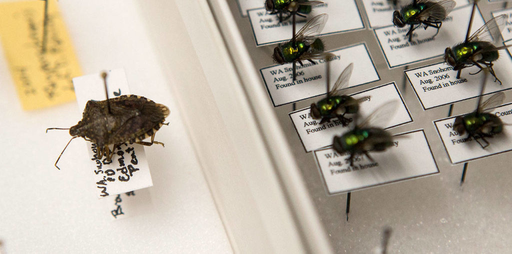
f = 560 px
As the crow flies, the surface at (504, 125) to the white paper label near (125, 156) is 6 centimetres.
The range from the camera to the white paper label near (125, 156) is 10 centimetres.
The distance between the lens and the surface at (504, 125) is 9 centimetres.
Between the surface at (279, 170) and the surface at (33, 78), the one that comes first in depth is the surface at (279, 170).
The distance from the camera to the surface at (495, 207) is 10 centimetres.
